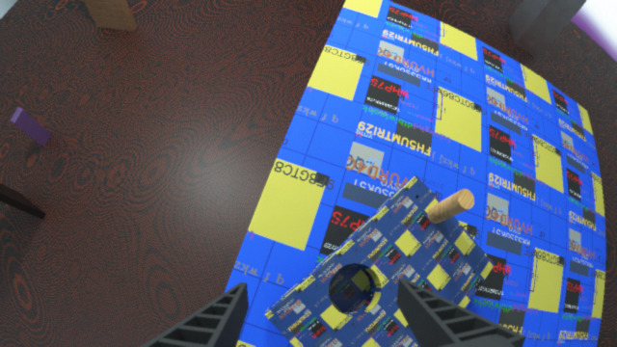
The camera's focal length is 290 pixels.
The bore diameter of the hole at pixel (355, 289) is 5.2 cm.
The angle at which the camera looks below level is 68 degrees.
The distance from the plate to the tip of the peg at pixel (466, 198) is 6.0 cm.
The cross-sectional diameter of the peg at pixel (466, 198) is 1.9 cm.
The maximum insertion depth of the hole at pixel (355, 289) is 3.5 cm.
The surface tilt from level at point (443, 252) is 0 degrees.
